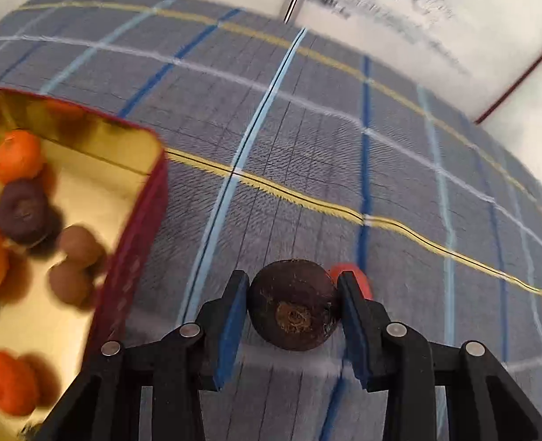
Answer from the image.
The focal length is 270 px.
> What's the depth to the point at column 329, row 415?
13.3 centimetres
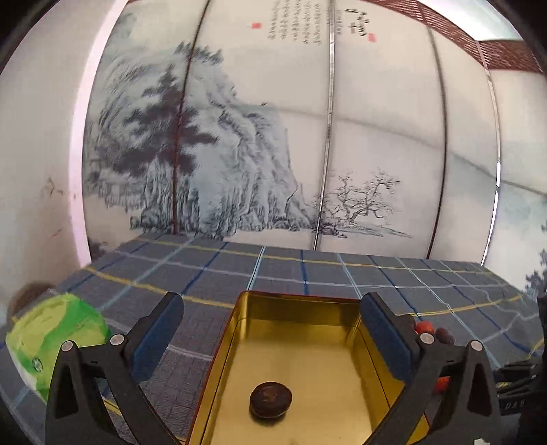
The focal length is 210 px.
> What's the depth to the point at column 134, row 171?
61.1 centimetres
